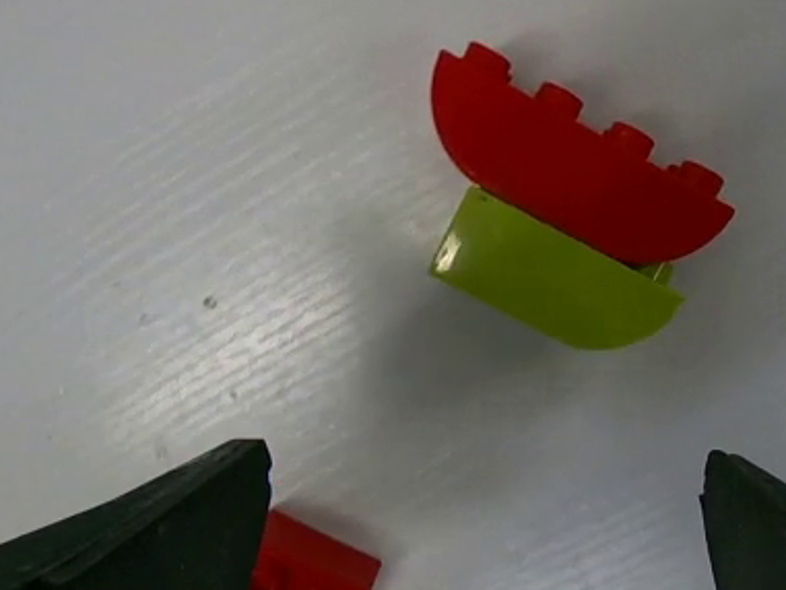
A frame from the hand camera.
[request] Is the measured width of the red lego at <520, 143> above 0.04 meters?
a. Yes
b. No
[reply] b.
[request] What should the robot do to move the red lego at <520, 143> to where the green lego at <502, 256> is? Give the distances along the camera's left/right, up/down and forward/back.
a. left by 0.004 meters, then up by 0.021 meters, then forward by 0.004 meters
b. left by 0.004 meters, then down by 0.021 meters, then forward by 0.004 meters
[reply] b.
